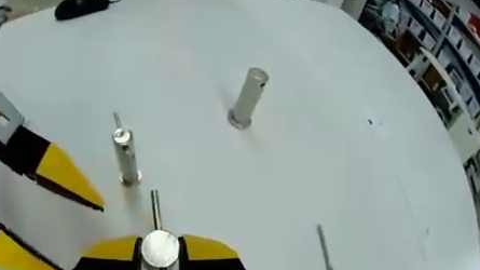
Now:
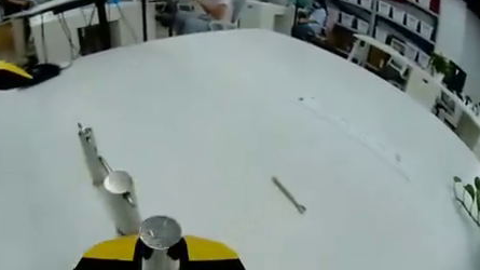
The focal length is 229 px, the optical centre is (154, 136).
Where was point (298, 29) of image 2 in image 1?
[366, 14]
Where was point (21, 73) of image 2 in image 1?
moved
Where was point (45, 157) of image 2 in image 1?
[71, 126]
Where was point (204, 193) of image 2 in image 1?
[245, 228]
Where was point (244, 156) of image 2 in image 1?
[299, 186]
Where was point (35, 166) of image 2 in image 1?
[57, 138]
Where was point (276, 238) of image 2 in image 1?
out of view
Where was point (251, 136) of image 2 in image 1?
[313, 160]
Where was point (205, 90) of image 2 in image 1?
[275, 74]
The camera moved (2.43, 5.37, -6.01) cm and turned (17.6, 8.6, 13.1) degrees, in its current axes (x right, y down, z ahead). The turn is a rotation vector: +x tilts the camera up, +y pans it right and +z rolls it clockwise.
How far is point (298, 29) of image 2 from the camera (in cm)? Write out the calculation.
Same point in image 1: (366, 14)
Lens distortion: too large to triangulate
Depth ~ 309.0 cm
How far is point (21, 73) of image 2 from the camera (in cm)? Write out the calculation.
Same point in image 1: it moved, so can't triangulate
Depth ~ 19.9 cm
